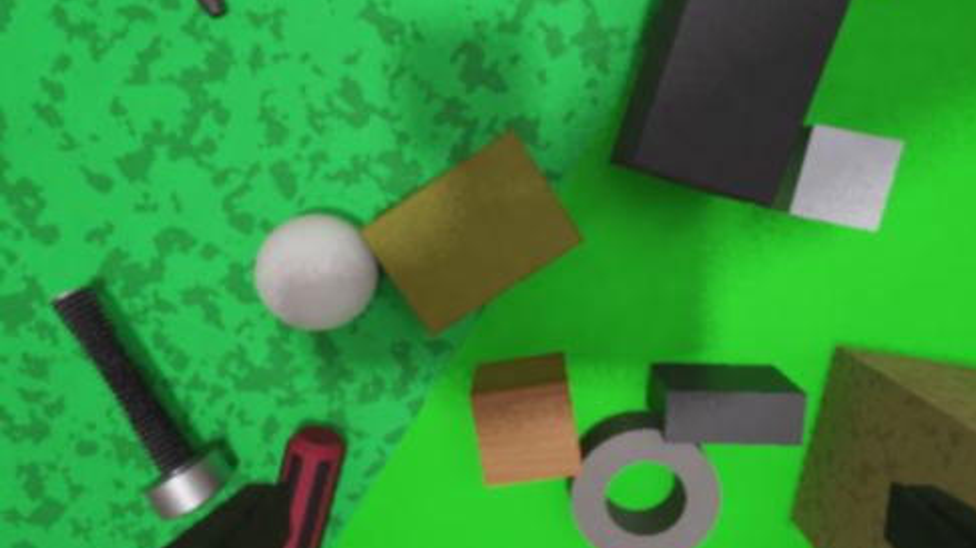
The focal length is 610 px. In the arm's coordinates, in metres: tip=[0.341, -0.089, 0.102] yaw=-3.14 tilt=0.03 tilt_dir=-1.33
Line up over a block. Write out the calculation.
Block: pixel (472, 233)
Going straight down, the gripper lands at: (556, 318)
Error right in the picture ≈ -0.030 m
Error up in the picture ≈ 0.038 m
Picture right, in the arm's axes = (cos(yaw), sin(yaw)) = (cos(-3.14), sin(-3.14)) = (-1.000, -0.002)
Picture up, in the arm's axes = (-sin(yaw), cos(yaw)) = (0.002, -1.000)
Move = error right × picture right + error up × picture up = -0.030 × (-1.000, -0.002) + 0.038 × (0.002, -1.000) = (0.030, -0.038) m
Target = tip + move = (0.341, -0.089) + (0.030, -0.038) = (0.371, -0.127) m
Length of the move = √(0.030² + (-0.038)²) = 0.048 m
Already lined up (within 0.02 m)? 0.048 ≥ 0.02, so no
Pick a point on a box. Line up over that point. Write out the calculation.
Box: pixel (908, 442)
Going straight down, the gripper lands at: (556, 318)
Error right in the picture ≈ 0.109 m
Error up in the picture ≈ -0.026 m
Picture right, in the arm's axes = (cos(yaw), sin(yaw)) = (cos(-3.14), sin(-3.14)) = (-1.000, -0.002)
Picture up, in the arm's axes = (-sin(yaw), cos(yaw)) = (0.002, -1.000)
Move = error right × picture right + error up × picture up = 0.109 × (-1.000, -0.002) + (-0.026) × (0.002, -1.000) = (-0.109, 0.026) m
Target = tip + move = (0.341, -0.089) + (-0.109, 0.026) = (0.232, -0.063) m
Length of the move = √((-0.109)² + 0.026²) = 0.112 m
Already lined up (within 0.02 m)? 0.112 ≥ 0.02, so no
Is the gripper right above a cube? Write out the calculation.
Cube: pixel (525, 420)
Going straight down, the gripper lands at: (556, 318)
Error right in the picture ≈ -0.012 m
Error up in the picture ≈ -0.028 m
Picture right, in the arm's axes = (cos(yaw), sin(yaw)) = (cos(-3.14), sin(-3.14)) = (-1.000, -0.002)
Picture up, in the arm's axes = (-sin(yaw), cos(yaw)) = (0.002, -1.000)
Move = error right × picture right + error up × picture up = -0.012 × (-1.000, -0.002) + (-0.028) × (0.002, -1.000) = (0.012, 0.028) m
Target = tip + move = (0.341, -0.089) + (0.012, 0.028) = (0.353, -0.061) m
Length of the move = √(0.012² + 0.028²) = 0.030 m
Lined up (within 0.02 m)? 0.030 ≥ 0.02, so no
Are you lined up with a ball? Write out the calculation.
Ball: pixel (316, 271)
Going straight down, the gripper lands at: (556, 318)
Error right in the picture ≈ -0.082 m
Error up in the picture ≈ 0.027 m
Picture right, in the arm's axes = (cos(yaw), sin(yaw)) = (cos(-3.14), sin(-3.14)) = (-1.000, -0.002)
Picture up, in the arm's axes = (-sin(yaw), cos(yaw)) = (0.002, -1.000)
Move = error right × picture right + error up × picture up = -0.082 × (-1.000, -0.002) + 0.027 × (0.002, -1.000) = (0.082, -0.027) m
Target = tip + move = (0.341, -0.089) + (0.082, -0.027) = (0.423, -0.116) m
Length of the move = √(0.082² + (-0.027)²) = 0.086 m
Lined up (within 0.02 m)? 0.086 ≥ 0.02, so no
